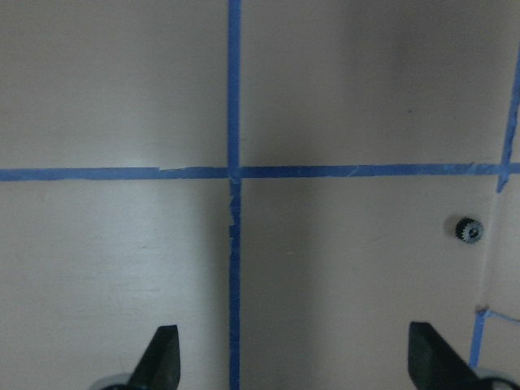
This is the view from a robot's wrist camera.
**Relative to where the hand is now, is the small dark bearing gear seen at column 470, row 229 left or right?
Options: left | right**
right

